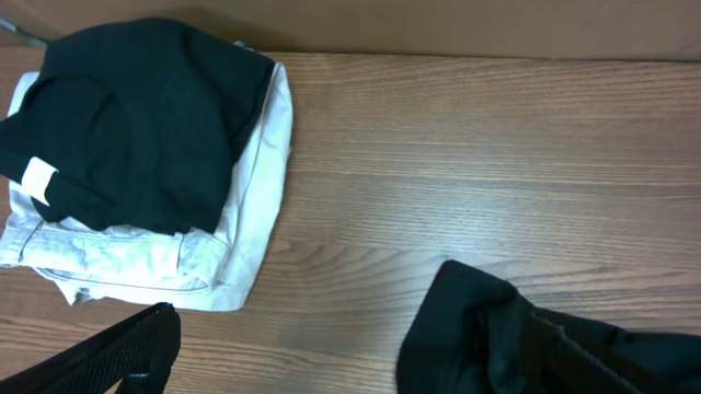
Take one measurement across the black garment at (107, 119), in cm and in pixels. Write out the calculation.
Actual span: about 19.6 cm
Edges: (30, 89), (231, 167)
Apparent span = sqrt((231 - 30)^2 + (167 - 89)^2) = 216 px
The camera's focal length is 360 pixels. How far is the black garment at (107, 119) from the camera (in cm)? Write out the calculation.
Distance from the camera = focal length * actual span / apparent span = 360 * 19.6 / 216 = 32.7 cm
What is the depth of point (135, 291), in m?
0.350
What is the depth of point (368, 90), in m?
0.464
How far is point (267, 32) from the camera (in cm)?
44.4
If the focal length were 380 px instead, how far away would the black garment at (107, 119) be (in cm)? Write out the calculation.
Distance from the camera = focal length * actual span / apparent span = 380 * 19.6 / 216 = 34.5 cm
